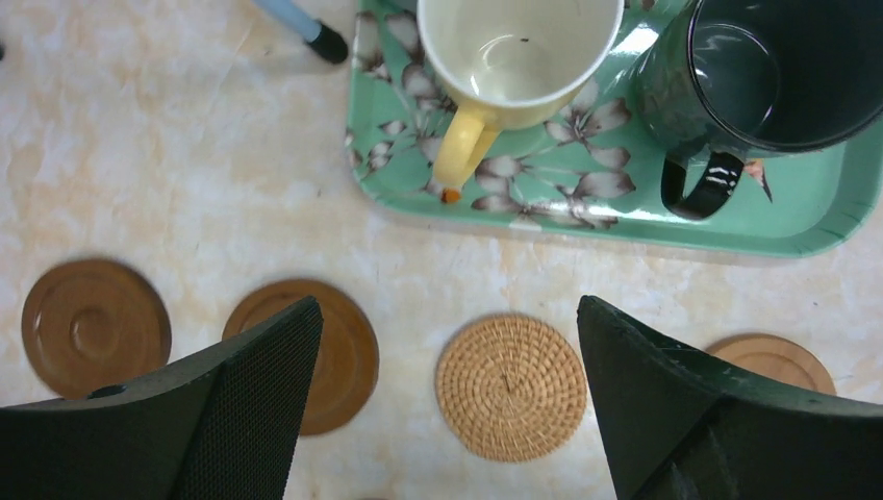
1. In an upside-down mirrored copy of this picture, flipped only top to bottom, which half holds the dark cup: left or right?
Right.
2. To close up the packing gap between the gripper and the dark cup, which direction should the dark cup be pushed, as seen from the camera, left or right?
Left.
